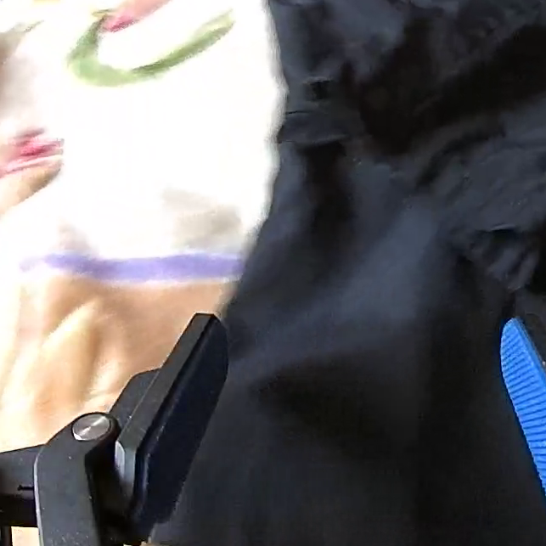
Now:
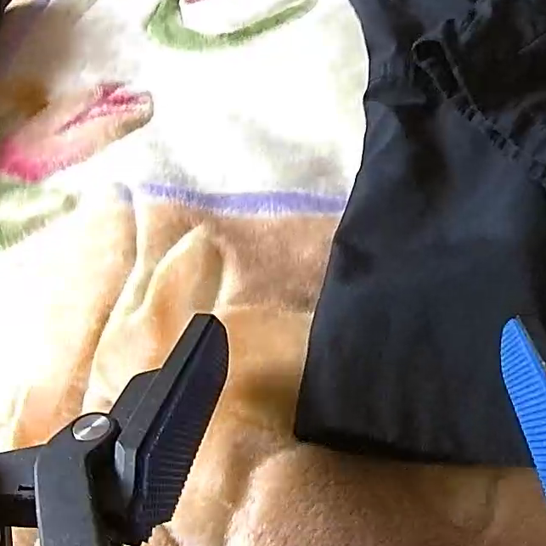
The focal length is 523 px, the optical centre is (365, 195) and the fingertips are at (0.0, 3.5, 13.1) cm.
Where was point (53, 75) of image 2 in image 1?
out of view
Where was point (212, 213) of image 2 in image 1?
[103, 285]
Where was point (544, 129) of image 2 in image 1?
[462, 171]
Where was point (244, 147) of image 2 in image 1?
[148, 200]
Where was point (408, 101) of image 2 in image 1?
[318, 140]
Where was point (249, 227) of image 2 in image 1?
[136, 300]
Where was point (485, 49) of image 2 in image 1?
[387, 85]
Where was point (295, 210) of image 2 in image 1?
[184, 277]
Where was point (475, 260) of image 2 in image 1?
[369, 339]
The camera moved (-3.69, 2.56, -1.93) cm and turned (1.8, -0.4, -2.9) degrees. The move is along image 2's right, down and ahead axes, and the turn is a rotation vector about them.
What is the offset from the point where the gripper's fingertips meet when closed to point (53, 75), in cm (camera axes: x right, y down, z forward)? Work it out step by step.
Same point in image 1: out of view, so can't triangulate
Estimated depth: about 25.5 cm
Right of the camera: about -17.9 cm
Down from the camera: about -6.9 cm
From the fingertips = (right, down, depth) - fingertips = (-17.9, -6.9, 25.5) - (0.0, 3.5, 13.1) = (-17.9, -10.4, 12.4) cm
Between the fingers? no
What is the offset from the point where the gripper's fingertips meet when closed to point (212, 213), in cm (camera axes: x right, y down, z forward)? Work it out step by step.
Same point in image 1: (103, 285)
Lens distortion: too large to triangulate
Estimated depth: about 18.4 cm
Right of the camera = (x - centre x) * depth / focal length = (212 - 365) * 18.4 / 523 = -5.4 cm
Down from the camera = (y - centre y) * depth / focal length = (213 - 195) * 18.4 / 523 = 0.6 cm
From the fingertips = (right, down, depth) - fingertips = (-5.4, 0.6, 18.4) - (0.0, 3.5, 13.1) = (-5.4, -2.9, 5.3) cm
Between the fingers? no
